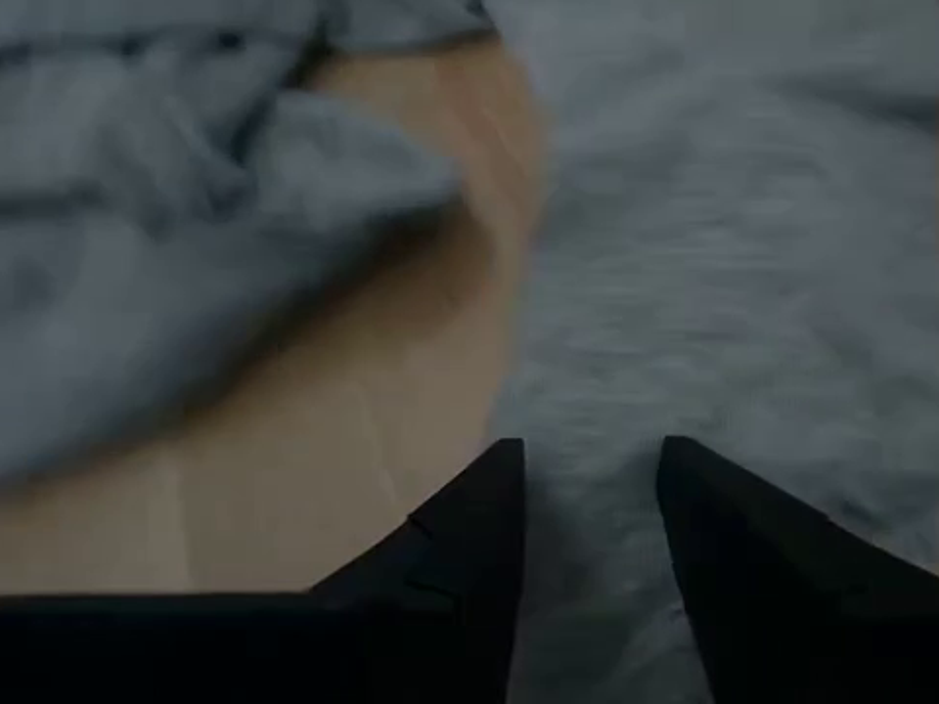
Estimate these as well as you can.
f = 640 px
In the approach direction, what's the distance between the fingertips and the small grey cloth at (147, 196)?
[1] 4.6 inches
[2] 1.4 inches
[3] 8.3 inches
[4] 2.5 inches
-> [2] 1.4 inches
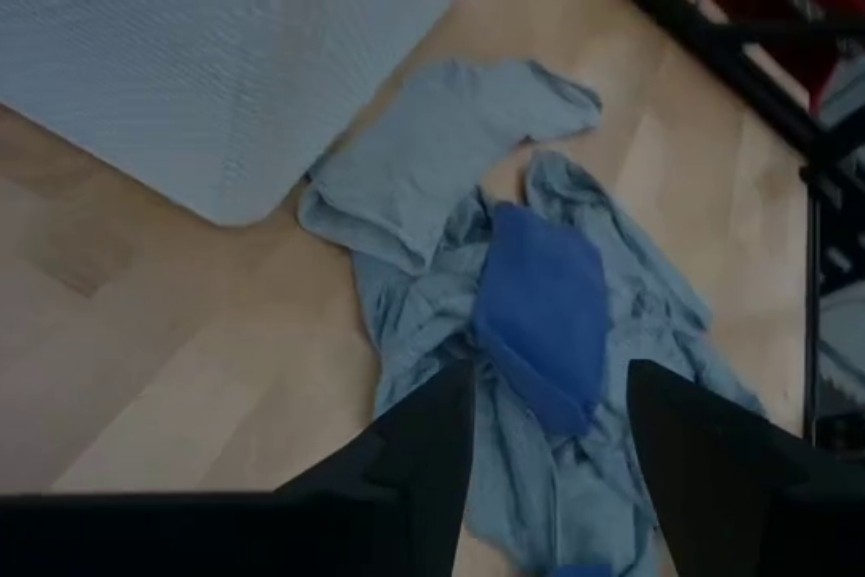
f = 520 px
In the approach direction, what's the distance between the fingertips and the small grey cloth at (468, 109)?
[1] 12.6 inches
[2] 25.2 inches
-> [1] 12.6 inches
